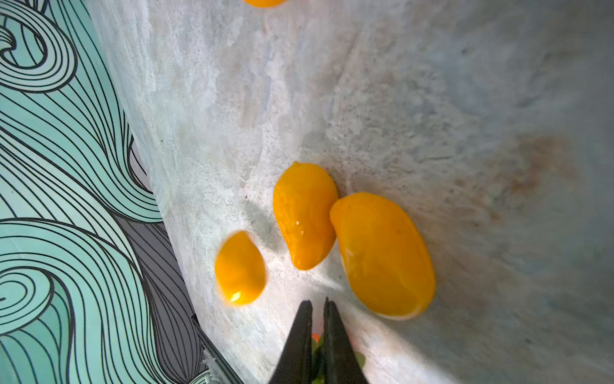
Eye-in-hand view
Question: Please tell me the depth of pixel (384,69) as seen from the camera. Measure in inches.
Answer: The camera is separated from pixel (384,69) by 2.5 in.

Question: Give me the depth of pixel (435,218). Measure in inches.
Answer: The estimated depth of pixel (435,218) from the camera is 2.6 in.

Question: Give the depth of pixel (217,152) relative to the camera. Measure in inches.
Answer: The distance from the camera to pixel (217,152) comes out to 6.0 in.

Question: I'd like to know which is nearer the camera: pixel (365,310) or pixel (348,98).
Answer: Of the two, pixel (365,310) and pixel (348,98), the one nearest the camera is pixel (348,98).

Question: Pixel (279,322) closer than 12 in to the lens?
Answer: Yes.

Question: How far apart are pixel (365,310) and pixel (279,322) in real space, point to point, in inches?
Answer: A string stretched from pixel (365,310) to pixel (279,322) would measure 3.7 in.

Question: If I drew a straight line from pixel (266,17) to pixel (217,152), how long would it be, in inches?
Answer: A straight line from pixel (266,17) to pixel (217,152) would be 3.6 in long.

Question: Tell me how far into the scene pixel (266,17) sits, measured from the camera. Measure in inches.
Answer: From the lens, pixel (266,17) is about 3.4 in away.

